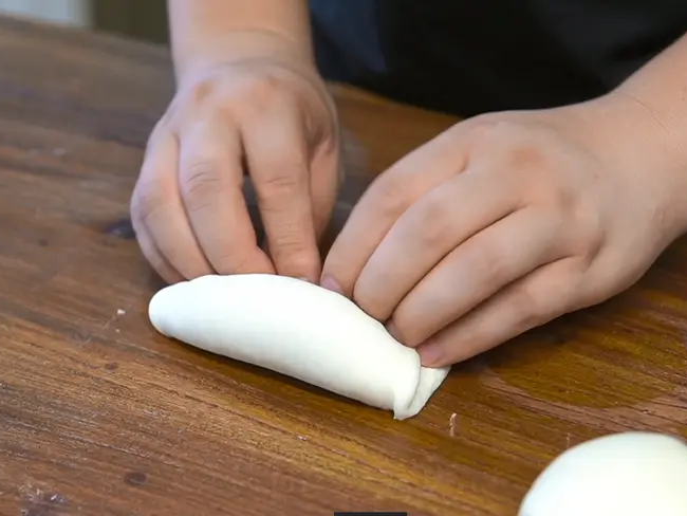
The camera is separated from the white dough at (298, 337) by 26.8in.
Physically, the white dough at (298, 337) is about 5.3in in length.
